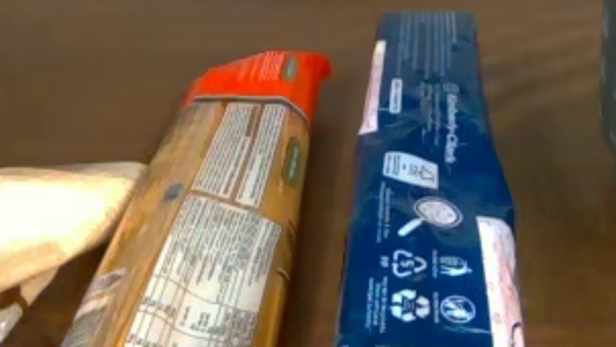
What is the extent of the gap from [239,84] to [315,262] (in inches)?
4.45

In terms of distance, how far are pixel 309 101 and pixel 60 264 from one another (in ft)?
0.507

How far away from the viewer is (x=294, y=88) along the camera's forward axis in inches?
14.73

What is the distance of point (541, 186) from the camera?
1.158 ft

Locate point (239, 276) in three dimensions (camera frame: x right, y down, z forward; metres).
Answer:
(-0.028, 0.043, 0.285)

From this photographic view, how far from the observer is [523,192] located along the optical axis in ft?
1.153

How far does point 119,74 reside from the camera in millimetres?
488

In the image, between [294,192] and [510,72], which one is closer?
[294,192]

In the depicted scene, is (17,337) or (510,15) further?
(510,15)

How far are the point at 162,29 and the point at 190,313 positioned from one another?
0.333 m

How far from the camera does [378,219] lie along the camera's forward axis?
23.6cm

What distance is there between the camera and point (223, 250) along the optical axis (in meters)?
0.288

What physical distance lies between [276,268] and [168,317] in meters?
0.055

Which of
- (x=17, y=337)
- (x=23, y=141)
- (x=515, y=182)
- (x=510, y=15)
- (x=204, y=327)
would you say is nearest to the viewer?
(x=204, y=327)

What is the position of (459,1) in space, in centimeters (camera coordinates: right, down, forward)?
(12.7, -14.4, 53.7)

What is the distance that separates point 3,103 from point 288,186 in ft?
0.840

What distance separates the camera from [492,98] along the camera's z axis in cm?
42.1

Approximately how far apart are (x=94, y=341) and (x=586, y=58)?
36.7cm

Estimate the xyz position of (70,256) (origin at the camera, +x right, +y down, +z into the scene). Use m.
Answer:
(-0.111, 0.038, 0.318)

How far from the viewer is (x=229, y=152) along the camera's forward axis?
0.331 meters

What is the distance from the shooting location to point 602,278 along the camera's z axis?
302mm

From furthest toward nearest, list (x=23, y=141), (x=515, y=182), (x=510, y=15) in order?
1. (x=510, y=15)
2. (x=23, y=141)
3. (x=515, y=182)

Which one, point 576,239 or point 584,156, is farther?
point 584,156
